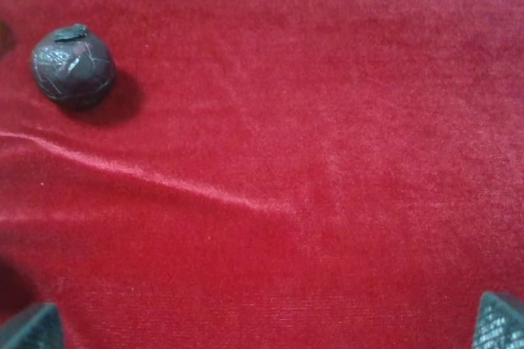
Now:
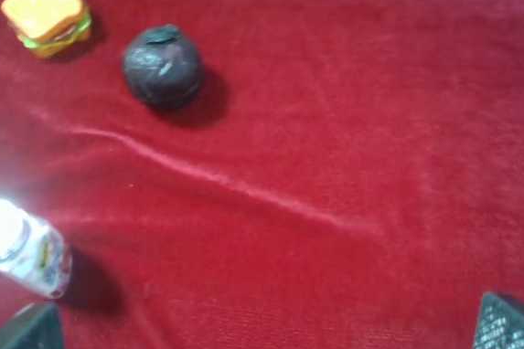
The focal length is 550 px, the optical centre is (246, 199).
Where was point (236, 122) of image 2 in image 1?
[150, 119]
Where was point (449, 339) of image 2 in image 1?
[364, 306]
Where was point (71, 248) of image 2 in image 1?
out of view
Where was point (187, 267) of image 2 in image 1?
[103, 258]
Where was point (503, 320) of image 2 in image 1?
on the gripper
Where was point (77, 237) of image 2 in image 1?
out of view
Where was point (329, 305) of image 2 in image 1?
[248, 283]
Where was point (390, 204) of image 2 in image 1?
[302, 186]
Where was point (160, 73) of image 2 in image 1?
[69, 69]
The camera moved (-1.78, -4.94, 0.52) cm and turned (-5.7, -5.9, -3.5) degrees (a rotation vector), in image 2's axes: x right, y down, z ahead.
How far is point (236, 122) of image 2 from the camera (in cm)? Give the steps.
Same point in image 1: (150, 119)
Lens distortion: small
Corrected for the turn = (150, 119) rotated by (5.7, 5.9, 3.5) degrees = (213, 59)
Shift in y = 59 - 122 = -63 px
Pixels from centre = 59 - 199 = -140 px
Depth = (focal length * move down - pixels from centre * move ahead) / shift = (550 * (-4.94) - (-140) * 0.52) / (-63) = (-2717 - (-72.8)) / (-63) = -2644.2 / (-63) = 42.0 cm
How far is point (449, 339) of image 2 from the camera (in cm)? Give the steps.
Same point in image 1: (364, 306)
Lens distortion: small
Corrected for the turn = (364, 306) rotated by (5.7, 5.9, 3.5) degrees = (417, 261)
Shift in y = 261 - 339 = -78 px
Pixels from centre = 261 - 199 = 62 px
Depth = (focal length * move down - pixels from centre * move ahead) / shift = (550 * (-4.94) - 62 * 0.52) / (-78) = (-2717 - 32.24) / (-78) = -2749.24 / (-78) = 35.2 cm
